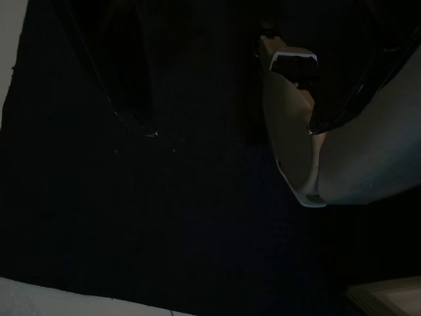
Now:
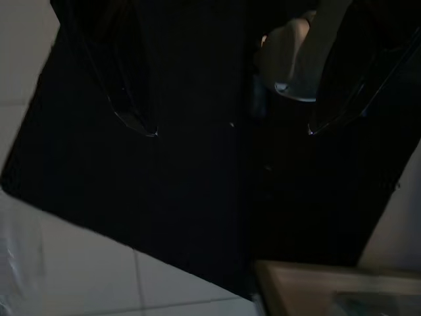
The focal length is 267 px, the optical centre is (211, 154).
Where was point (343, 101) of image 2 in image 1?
on the gripper
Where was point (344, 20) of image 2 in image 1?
on the gripper
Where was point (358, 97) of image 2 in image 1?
on the gripper
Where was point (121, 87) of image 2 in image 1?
on the gripper
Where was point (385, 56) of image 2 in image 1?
on the gripper
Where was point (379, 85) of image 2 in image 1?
on the gripper
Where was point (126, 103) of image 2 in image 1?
on the gripper
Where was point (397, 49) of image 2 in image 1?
on the gripper
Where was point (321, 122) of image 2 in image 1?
on the gripper
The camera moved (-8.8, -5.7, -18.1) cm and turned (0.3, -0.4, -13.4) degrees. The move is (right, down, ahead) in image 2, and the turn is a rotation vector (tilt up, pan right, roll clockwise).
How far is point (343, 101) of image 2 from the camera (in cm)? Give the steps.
In image 1: it moves with the camera, so can't triangulate
Depth ≈ 8.7 cm
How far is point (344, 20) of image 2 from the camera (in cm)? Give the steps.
In image 1: it moves with the camera, so can't triangulate
Depth ≈ 8.1 cm
